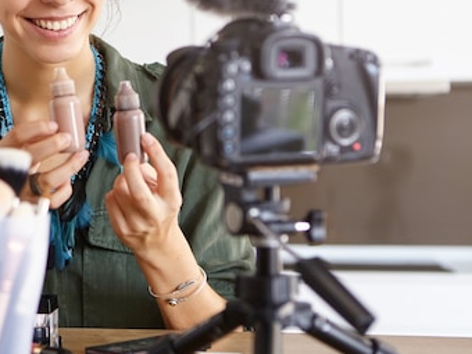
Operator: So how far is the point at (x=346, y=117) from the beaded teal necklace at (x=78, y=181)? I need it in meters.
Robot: Roughly 0.702 m
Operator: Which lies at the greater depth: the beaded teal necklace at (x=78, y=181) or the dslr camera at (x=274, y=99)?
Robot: The beaded teal necklace
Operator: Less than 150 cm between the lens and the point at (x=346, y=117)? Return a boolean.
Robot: True
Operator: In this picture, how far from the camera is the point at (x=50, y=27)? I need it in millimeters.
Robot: Roughly 1791 mm
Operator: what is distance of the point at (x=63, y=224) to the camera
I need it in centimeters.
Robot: Roughly 182.7 cm
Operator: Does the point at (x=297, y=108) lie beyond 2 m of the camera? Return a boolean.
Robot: False
